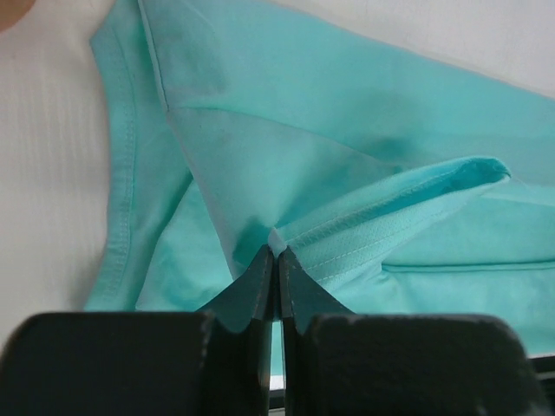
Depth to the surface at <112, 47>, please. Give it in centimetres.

approx. 18.5 centimetres

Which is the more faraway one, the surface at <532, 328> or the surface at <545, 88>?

the surface at <532, 328>

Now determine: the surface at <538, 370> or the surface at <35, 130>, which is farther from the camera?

the surface at <538, 370>

